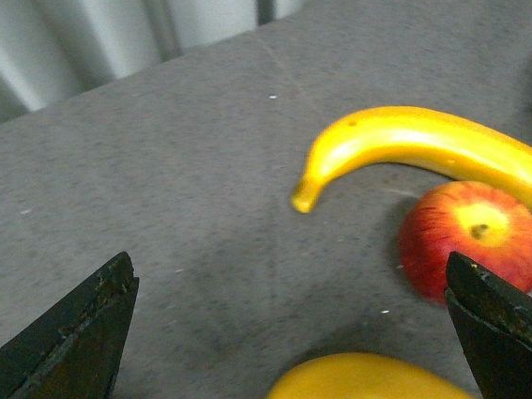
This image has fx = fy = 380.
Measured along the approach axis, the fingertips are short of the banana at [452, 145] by fifteen centimetres.
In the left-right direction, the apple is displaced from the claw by eleven centimetres right.
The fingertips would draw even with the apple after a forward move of eight centimetres.
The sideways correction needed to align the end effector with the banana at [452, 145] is thirteen centimetres right.
